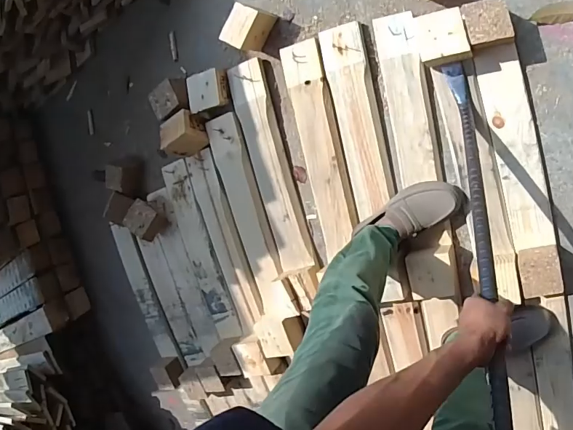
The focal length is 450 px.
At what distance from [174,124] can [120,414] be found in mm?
1209

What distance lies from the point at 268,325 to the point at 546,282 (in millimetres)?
730

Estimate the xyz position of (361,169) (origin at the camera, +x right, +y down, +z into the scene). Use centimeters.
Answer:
(17.4, -10.6, 104.1)

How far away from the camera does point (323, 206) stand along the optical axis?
3.664 feet

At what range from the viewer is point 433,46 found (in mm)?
834

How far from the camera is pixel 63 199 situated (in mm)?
1701

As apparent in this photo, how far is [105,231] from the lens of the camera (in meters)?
1.565

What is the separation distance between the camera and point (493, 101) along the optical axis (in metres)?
0.882

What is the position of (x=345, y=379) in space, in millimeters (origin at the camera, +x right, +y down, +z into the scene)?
(70, 210, 546)

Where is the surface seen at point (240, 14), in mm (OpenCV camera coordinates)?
(-145, -492, 1037)

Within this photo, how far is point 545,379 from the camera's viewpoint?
3.036 ft

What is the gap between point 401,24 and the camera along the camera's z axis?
92.8cm

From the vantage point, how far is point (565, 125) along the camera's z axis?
0.826m

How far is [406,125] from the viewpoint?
98.2 centimetres

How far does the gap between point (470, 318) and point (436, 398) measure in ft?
0.429
